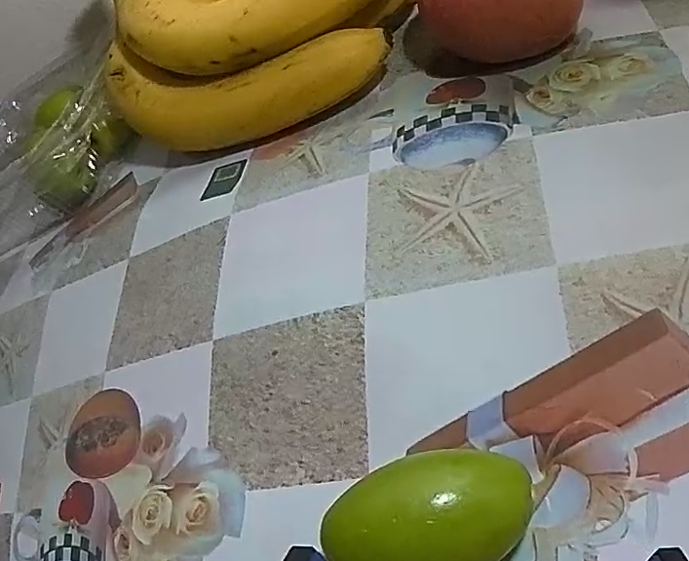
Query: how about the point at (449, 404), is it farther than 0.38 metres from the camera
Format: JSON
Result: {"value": false}
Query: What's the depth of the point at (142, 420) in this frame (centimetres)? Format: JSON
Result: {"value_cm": 23.7}
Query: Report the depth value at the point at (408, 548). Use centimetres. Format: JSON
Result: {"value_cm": 13.1}
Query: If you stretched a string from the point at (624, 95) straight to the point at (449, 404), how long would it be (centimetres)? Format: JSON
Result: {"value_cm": 14.3}
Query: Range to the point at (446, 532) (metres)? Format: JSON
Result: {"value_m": 0.130}
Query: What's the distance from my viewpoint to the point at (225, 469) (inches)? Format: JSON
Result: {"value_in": 8.1}
